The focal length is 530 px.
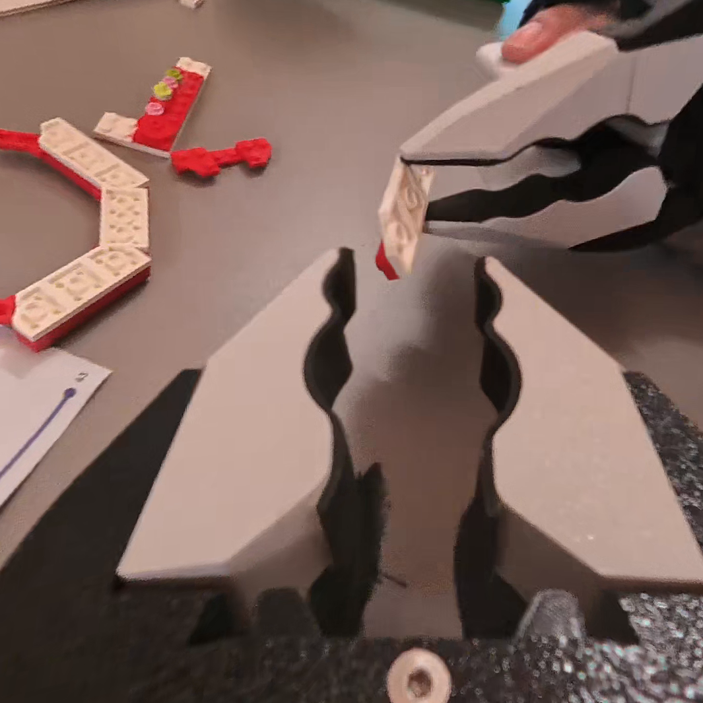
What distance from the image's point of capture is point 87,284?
0.20 m

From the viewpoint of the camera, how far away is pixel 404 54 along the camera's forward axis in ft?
1.23

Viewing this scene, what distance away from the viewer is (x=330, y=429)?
0.08 m

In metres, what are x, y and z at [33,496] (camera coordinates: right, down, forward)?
(-0.089, 0.040, 0.168)

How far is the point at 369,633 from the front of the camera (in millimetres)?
169

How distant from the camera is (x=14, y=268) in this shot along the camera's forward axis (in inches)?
8.06

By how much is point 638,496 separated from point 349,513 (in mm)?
129

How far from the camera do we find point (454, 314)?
9.84 inches

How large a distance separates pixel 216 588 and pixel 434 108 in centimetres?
34.8

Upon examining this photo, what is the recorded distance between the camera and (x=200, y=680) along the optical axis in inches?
2.13

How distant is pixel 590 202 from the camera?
0.17m

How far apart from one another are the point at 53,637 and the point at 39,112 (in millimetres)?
253

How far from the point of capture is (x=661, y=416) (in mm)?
80

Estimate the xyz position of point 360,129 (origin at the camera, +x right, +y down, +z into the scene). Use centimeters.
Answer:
(0.8, -13.3, 30.9)

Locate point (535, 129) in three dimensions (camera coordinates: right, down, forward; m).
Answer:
(0.052, -0.062, 0.139)
